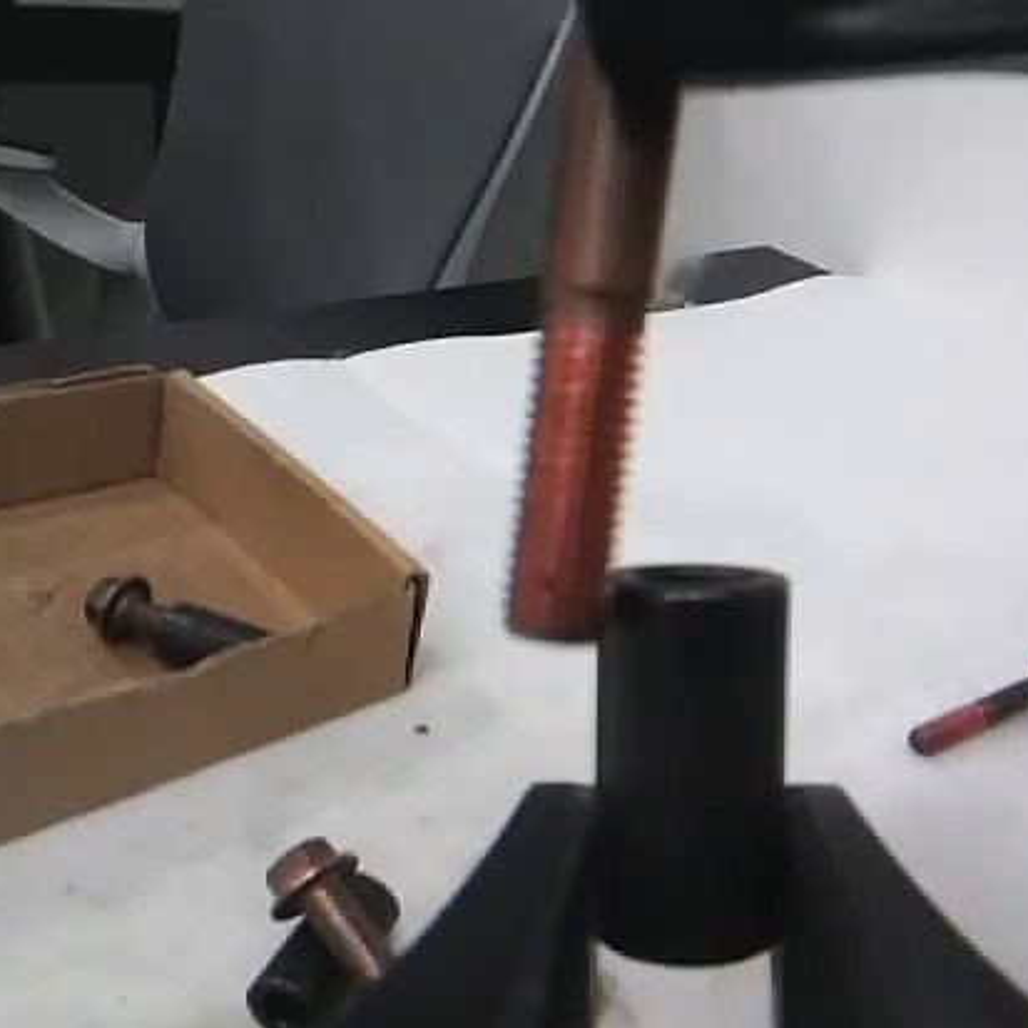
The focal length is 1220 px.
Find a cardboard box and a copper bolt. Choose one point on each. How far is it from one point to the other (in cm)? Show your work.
Cardboard box: pixel (13, 723), depth ≈ 27.0 cm
Copper bolt: pixel (307, 884), depth ≈ 25.3 cm
Gap in the image plane ≈ 7.5 cm
Depth gap = 27.0 - 25.3 = 1.7 cm
Distance = sqrt(gap in the image plane^2 + depth gap^2) = sqrt(7.5^2 + 1.7^2) = 7.7 cm
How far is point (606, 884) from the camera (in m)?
0.110
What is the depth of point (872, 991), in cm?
8.0
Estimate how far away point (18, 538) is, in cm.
38.7
